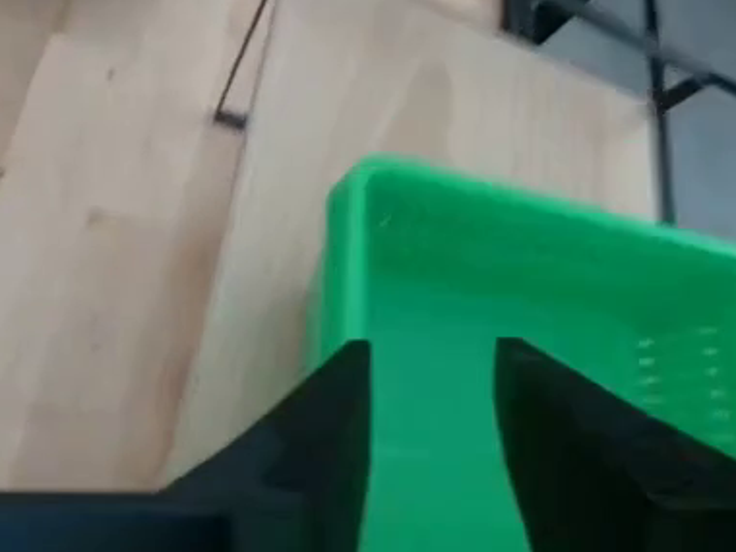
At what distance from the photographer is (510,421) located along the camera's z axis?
0.10 metres

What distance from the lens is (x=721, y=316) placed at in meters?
0.20

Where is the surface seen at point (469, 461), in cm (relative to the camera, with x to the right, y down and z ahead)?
(3.2, 5.8, 19.9)

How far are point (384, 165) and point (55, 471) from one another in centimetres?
23.9

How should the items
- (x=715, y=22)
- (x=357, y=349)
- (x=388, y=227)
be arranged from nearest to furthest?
(x=357, y=349), (x=388, y=227), (x=715, y=22)

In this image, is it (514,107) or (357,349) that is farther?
(514,107)

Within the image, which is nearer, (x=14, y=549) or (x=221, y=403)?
(x=14, y=549)

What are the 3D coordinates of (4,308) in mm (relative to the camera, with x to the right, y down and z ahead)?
(-176, 16, 303)

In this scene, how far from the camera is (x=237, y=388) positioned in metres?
0.19

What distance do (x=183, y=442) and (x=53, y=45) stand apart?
27.3cm

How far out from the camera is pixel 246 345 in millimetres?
195

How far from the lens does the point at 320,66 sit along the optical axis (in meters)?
0.23

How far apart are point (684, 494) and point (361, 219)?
0.10 meters

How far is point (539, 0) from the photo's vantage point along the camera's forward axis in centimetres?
51.3

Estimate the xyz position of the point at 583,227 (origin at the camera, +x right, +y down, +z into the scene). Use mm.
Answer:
(59, -13, 172)

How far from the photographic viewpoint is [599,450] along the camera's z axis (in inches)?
2.67

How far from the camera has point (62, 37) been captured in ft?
1.15

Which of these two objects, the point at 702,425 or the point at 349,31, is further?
the point at 349,31

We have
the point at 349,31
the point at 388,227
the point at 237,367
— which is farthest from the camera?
the point at 349,31

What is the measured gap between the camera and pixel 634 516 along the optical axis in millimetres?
61

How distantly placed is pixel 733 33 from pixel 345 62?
267.4 centimetres

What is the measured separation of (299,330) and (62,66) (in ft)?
0.81

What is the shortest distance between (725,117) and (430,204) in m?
2.44
